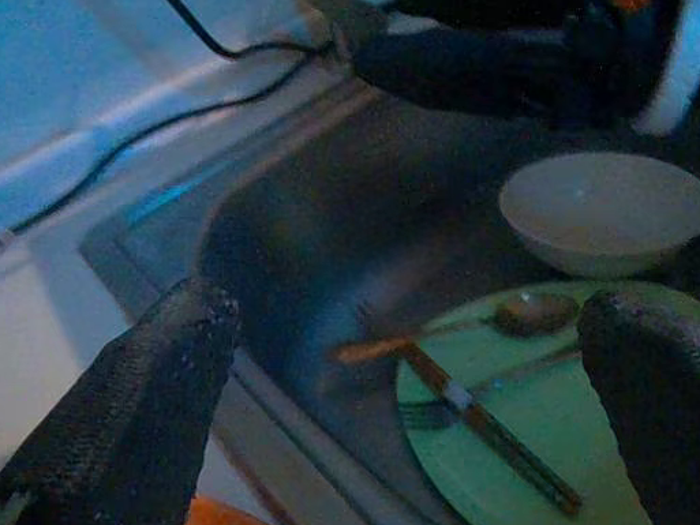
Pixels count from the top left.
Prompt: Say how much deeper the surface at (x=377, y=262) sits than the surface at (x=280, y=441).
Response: approximately 9.7 in

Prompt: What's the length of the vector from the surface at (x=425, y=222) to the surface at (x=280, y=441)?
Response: approximately 11.8 in

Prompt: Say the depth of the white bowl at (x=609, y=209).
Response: approximately 17.4 in

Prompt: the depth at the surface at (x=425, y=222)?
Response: approximately 19.0 in

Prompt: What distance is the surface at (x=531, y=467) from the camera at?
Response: approximately 12.8 in

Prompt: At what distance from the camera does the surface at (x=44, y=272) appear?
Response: approximately 13.3 in

